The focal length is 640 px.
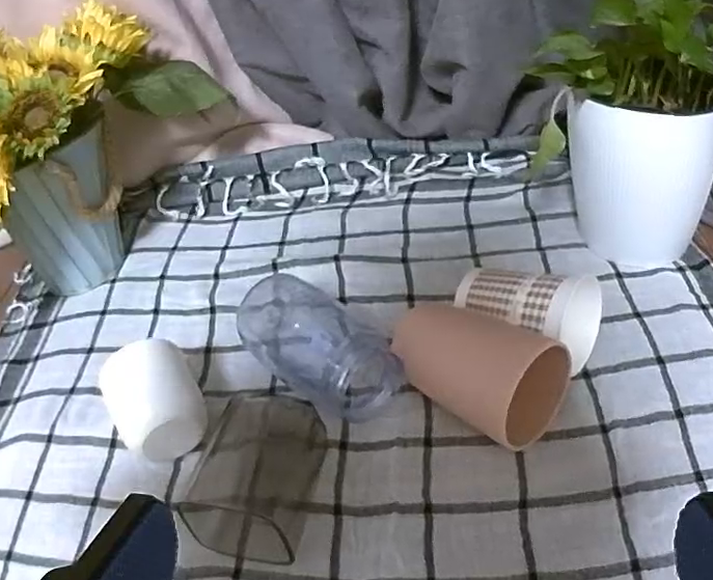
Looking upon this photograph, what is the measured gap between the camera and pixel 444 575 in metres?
0.337

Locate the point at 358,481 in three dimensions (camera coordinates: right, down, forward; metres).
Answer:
(0.000, 0.124, 0.401)

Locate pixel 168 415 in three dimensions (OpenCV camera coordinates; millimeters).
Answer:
(-125, 81, 405)

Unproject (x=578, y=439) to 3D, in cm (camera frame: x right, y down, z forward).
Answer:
(14.6, 9.9, 39.8)

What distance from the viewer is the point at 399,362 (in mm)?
428

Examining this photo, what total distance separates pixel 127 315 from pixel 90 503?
213 mm

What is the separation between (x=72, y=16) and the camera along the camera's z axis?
1.763 feet

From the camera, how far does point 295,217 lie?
2.220 feet

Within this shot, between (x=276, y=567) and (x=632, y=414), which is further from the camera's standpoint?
(x=632, y=414)

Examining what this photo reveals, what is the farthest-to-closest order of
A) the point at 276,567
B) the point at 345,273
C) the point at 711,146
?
the point at 345,273
the point at 711,146
the point at 276,567

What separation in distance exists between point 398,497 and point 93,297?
39.6cm

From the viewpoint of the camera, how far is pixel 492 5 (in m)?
0.541

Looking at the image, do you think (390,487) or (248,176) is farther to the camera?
(248,176)

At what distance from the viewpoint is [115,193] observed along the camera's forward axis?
0.605 metres

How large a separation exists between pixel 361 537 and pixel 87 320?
1.209 ft

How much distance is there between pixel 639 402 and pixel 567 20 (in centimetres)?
42.0

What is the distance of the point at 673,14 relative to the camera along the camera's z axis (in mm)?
383

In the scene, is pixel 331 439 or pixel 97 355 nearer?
pixel 331 439

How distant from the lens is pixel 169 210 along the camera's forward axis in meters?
0.715

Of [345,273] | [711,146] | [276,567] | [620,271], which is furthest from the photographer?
[345,273]

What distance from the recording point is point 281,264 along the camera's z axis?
597 mm

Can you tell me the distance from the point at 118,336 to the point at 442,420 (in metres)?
0.311

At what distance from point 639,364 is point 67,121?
48.2 centimetres
